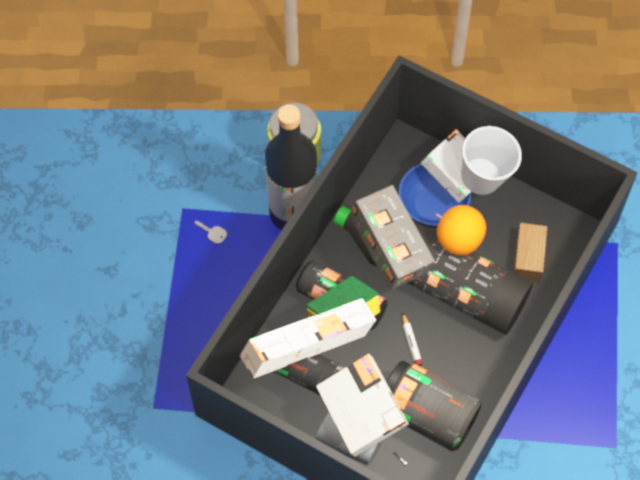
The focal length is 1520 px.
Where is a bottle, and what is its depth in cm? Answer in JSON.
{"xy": [289, 167], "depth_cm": 219.1}
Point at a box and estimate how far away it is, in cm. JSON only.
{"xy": [391, 237], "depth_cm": 220.1}
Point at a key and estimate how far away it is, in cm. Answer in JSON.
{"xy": [214, 233], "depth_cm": 236.7}
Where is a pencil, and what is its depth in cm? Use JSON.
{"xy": [412, 341], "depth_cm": 227.8}
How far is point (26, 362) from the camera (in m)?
2.280
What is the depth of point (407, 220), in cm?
221.4
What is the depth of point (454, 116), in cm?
235.1
